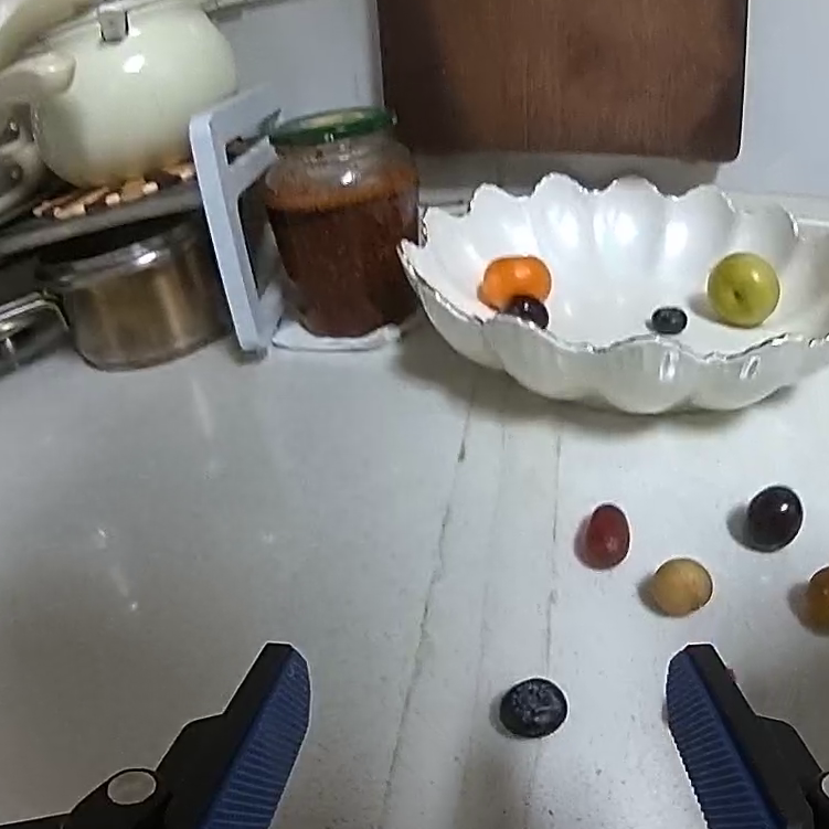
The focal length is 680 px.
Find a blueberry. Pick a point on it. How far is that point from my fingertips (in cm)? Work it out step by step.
Where the fingertips would meet: at (485, 656), depth ≈ 13.1 cm
Blueberry: at (534, 708), depth ≈ 21.5 cm
Forward = object depth - fingertip depth = 21.5 - 13.1 = 8.4 cm
Right of the fingertips ≈ 1.6 cm
Down from the fingertips ≈ 4.1 cm
Total distance = √(forward² + right² + down²) = √(8.4² + 1.6² + 4.1²) = 9.5 cm
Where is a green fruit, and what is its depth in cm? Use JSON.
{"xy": [743, 285], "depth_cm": 39.6}
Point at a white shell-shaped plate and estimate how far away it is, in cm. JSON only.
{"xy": [626, 250], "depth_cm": 49.5}
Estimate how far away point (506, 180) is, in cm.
51.7
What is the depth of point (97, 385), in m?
0.44
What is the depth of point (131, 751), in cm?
21.7
